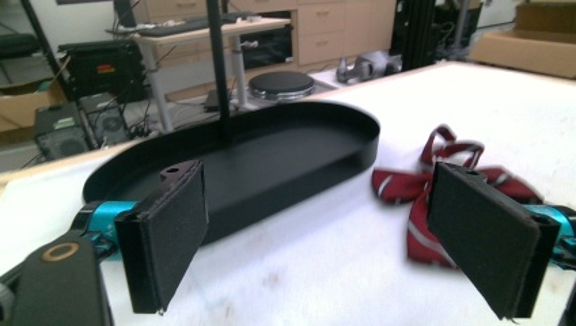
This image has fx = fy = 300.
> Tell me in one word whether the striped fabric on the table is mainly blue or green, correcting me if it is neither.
Red
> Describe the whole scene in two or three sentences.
A black tray with rounded ends and a dark red striped piece of fabric rest on a white tabletop, with two dark gripper fingers in the foreground. Behind the table is a cluttered room with a small desk, wooden drawers, cardboard boxes and assorted equipment.
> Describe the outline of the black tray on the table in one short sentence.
It is a long oval with rounded ends.
> Next, the distance between pixel (265,171) and the black oval tray located at (272,154).
They're about 3.7 cm apart.
> At what distance from the camera does the black oval tray located at (272,154) appear?
33.8 cm.
> Please report the distance between the lens and pixel (265,171).
The camera is 30.7 cm from pixel (265,171).
